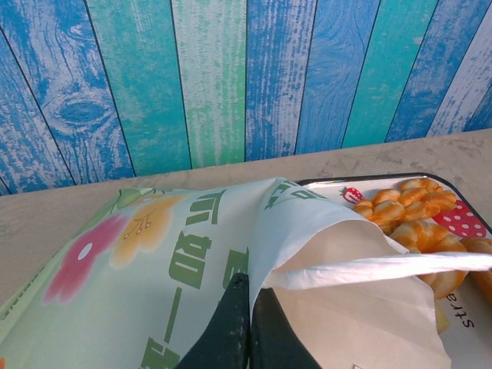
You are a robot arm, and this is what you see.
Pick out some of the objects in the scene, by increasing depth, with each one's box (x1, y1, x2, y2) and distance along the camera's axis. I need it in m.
strawberry print tray: [298, 173, 492, 369]; 0.312 m
braided bread: [390, 221, 467, 299]; 0.355 m
braided bread: [353, 178, 457, 234]; 0.424 m
croissant: [399, 178, 444, 192]; 0.447 m

